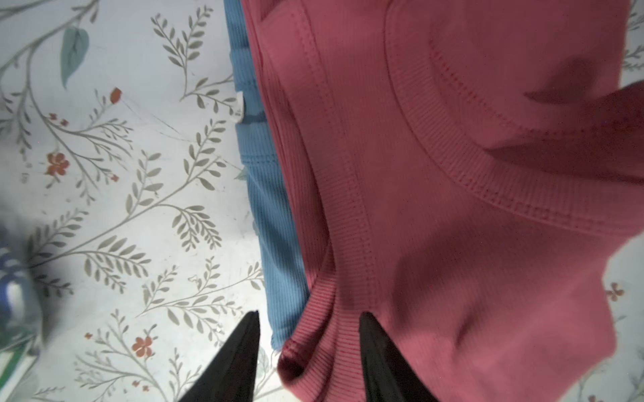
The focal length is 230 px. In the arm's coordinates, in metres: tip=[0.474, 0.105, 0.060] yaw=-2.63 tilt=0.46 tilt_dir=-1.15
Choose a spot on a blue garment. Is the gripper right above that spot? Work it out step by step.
Blue garment: at (287, 288)
Where the gripper would land: (312, 304)
Offset right in the image ≈ -0.014 m
Offset up in the image ≈ 0.004 m
Image right, in the arm's axes = (cos(yaw), sin(yaw)) = (cos(-2.63), sin(-2.63)) = (-0.872, -0.490)
Image up, in the arm's axes = (-sin(yaw), cos(yaw)) = (0.490, -0.872)
Move = offset right * image right + offset up * image up = -0.014 * (-0.872, -0.490) + 0.004 * (0.490, -0.872) = (0.014, 0.003) m
Goal = tip + move = (0.474, 0.105) + (0.014, 0.003) = (0.488, 0.108) m
Length of the move = sqrt(0.014^2 + 0.003^2) = 0.014 m
Lined up (within 0.02 m)? 0.014 < 0.02, so yes
